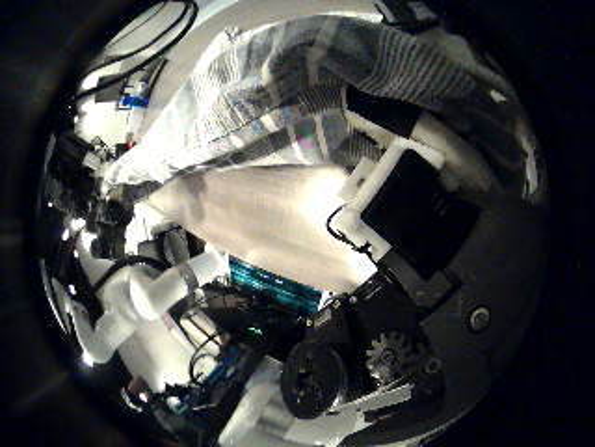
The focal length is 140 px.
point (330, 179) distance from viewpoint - 192 mm
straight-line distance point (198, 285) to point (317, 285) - 363 mm
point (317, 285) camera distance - 240 mm
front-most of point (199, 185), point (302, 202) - point (302, 202)
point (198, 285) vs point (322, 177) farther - point (198, 285)
